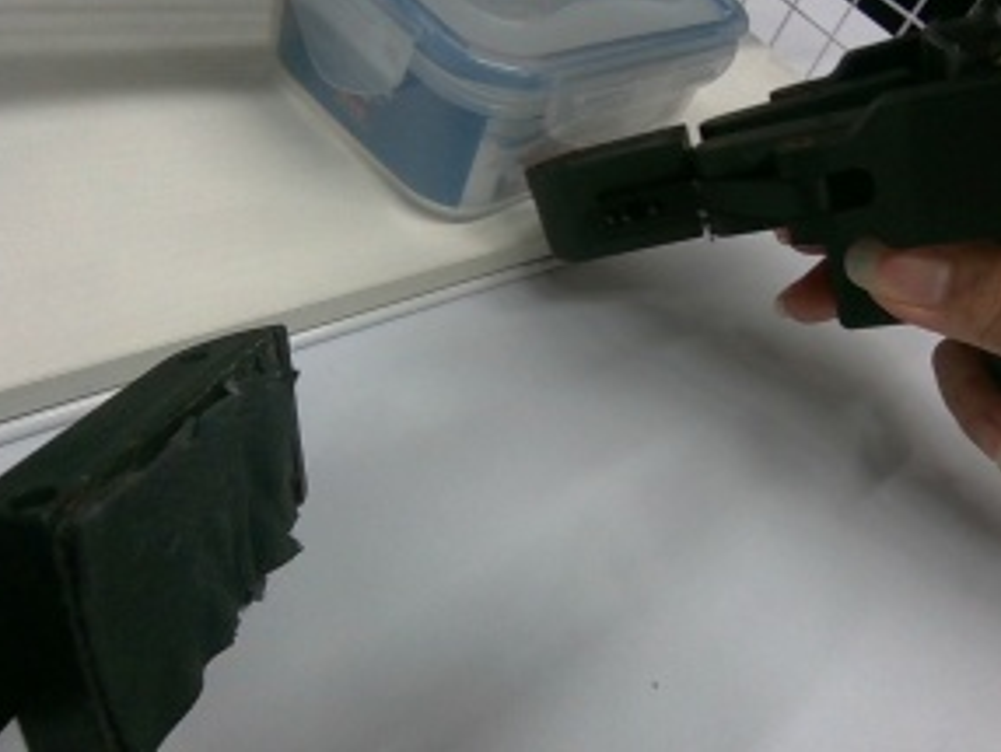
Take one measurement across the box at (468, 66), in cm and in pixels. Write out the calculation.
Physical size ≈ 12.7 cm
Opposite edges: (288, 66), (726, 66)
Size in pixels = 726 - 288 = 438 px
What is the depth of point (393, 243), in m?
0.189
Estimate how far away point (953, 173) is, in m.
0.140
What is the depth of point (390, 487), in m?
0.162
